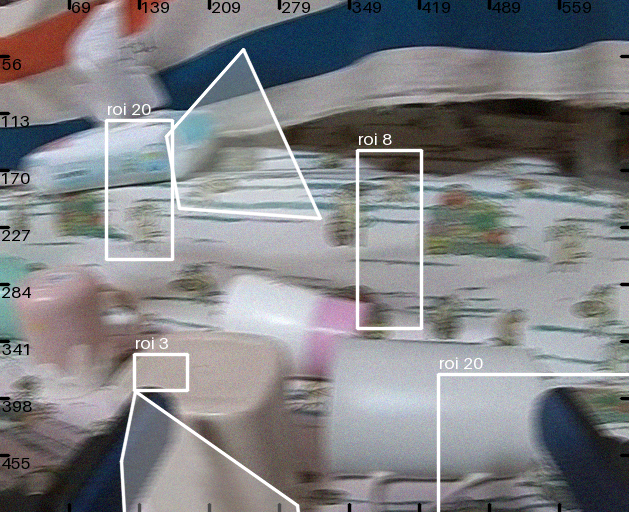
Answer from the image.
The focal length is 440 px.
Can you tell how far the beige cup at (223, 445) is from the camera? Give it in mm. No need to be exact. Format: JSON {"estimate_mm": 137}
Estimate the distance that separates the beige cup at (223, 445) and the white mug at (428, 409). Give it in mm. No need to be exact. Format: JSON {"estimate_mm": 104}
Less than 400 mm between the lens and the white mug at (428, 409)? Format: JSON {"estimate": true}
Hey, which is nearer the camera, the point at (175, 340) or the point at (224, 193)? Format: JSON {"estimate": "point at (175, 340)"}
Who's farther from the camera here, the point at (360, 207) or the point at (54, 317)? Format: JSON {"estimate": "point at (360, 207)"}
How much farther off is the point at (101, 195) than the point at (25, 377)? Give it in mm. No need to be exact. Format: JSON {"estimate_mm": 88}
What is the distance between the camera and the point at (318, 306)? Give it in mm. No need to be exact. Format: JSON {"estimate_mm": 322}
